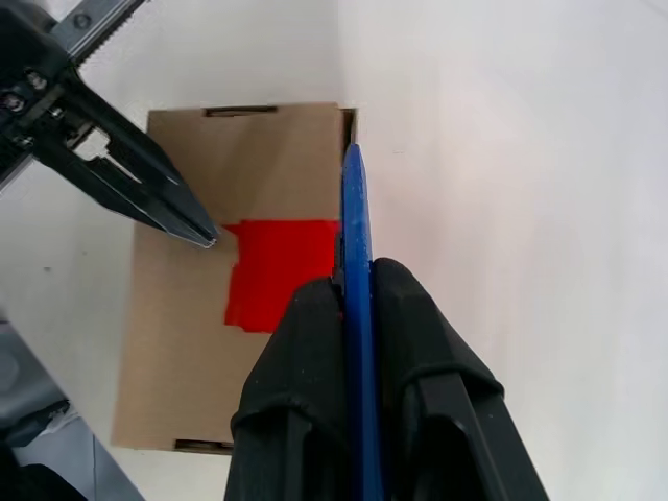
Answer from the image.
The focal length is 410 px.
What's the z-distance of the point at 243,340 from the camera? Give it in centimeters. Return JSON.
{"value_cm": 15.8}
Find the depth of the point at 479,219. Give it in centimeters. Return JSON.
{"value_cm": 23.3}
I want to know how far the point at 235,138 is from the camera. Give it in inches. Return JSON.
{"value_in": 7.0}
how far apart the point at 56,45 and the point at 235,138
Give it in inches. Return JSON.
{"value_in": 2.7}
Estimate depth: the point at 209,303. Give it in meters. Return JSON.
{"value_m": 0.163}
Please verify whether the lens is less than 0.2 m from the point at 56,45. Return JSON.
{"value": true}
